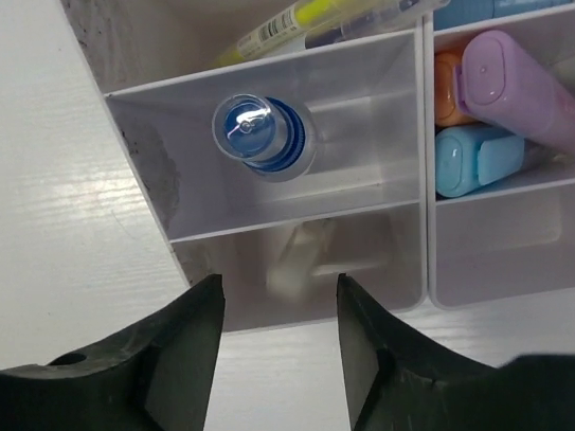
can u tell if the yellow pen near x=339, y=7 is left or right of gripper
right

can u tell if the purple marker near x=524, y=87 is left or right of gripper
right

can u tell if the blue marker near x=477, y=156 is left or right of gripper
right

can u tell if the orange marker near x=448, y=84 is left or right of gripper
right

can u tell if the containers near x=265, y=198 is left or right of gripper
left

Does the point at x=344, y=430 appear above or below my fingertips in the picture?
below

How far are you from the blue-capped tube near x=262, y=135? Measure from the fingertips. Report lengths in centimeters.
6.3

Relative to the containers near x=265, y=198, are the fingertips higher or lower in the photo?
lower

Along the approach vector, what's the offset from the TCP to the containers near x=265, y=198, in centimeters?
8.6

